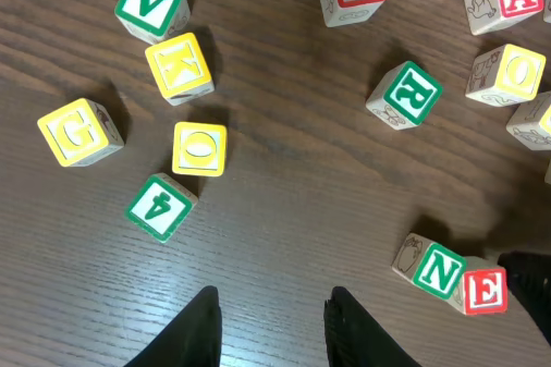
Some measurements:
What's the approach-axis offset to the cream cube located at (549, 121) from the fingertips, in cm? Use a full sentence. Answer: Projected onto the approach axis, the distance from the fingertips to the cream cube located at (549, 121) comes to 15.0 cm.
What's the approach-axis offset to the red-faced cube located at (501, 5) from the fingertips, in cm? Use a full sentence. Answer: Projected onto the approach axis, the distance from the fingertips to the red-faced cube located at (501, 5) comes to 17.5 cm.
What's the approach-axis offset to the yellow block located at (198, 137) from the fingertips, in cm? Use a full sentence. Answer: Projected onto the approach axis, the distance from the fingertips to the yellow block located at (198, 137) comes to 12.4 cm.
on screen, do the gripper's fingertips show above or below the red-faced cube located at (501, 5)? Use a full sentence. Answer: The gripper's fingertips appear below the red-faced cube located at (501, 5) in the 2D image.
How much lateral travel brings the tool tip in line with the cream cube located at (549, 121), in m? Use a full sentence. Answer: To line the gripper up with the cream cube located at (549, 121), it needs to move 0.181 m right.
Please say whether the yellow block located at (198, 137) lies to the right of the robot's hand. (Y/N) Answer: N
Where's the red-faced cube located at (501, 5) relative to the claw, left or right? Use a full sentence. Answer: The lateral correction needed for the red-faced cube located at (501, 5) is to the right.
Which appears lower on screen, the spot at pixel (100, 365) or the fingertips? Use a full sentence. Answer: The spot at pixel (100, 365) is lower in the image.
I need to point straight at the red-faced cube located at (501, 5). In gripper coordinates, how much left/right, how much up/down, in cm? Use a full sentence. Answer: The alignment correction needed for the red-faced cube located at (501, 5) in the end effector's frame is 14.5 cm right and 7.5 cm up.
